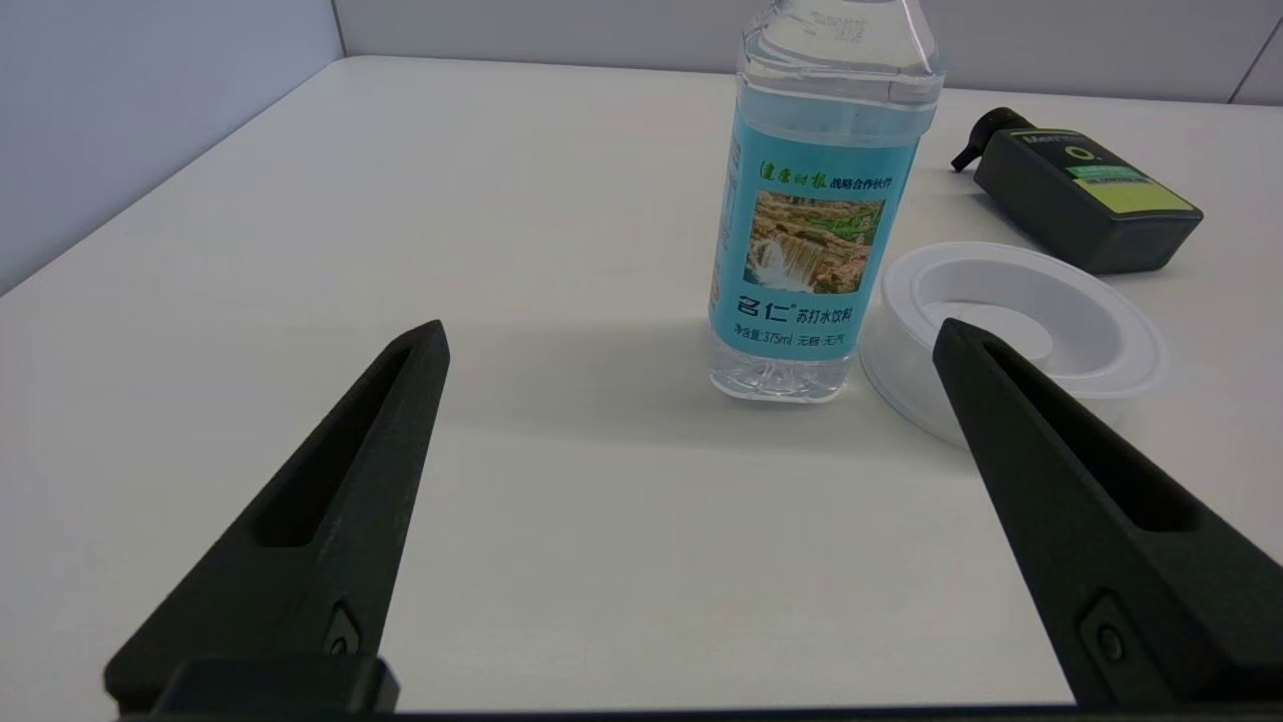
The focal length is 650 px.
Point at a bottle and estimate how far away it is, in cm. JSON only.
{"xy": [839, 76], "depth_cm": 18.2}
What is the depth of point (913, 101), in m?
0.184
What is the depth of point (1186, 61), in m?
0.565
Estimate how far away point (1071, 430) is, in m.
0.091
